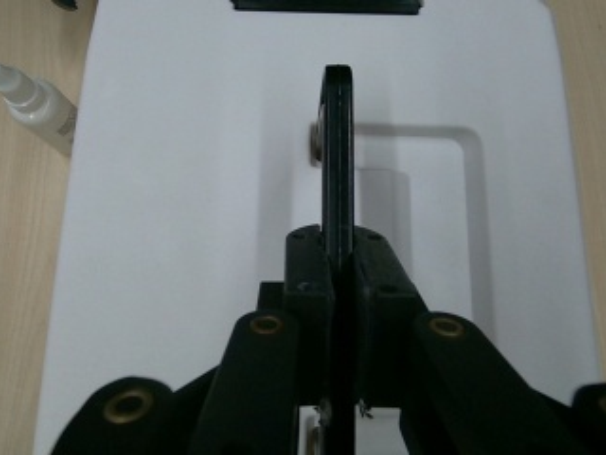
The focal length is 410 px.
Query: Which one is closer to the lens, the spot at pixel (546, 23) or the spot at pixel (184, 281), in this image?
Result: The spot at pixel (184, 281) is nearer the lens.
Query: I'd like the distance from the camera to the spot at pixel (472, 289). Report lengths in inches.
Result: About 5.5 inches from the camera.
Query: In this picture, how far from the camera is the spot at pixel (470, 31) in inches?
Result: The camera is 6.2 inches from the spot at pixel (470, 31).
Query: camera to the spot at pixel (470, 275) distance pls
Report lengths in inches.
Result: I'd say 5.5 inches.
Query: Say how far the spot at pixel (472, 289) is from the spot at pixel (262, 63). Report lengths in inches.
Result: My estimate is 4.2 inches.
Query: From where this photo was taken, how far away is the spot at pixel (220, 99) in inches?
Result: I'd estimate 5.9 inches.
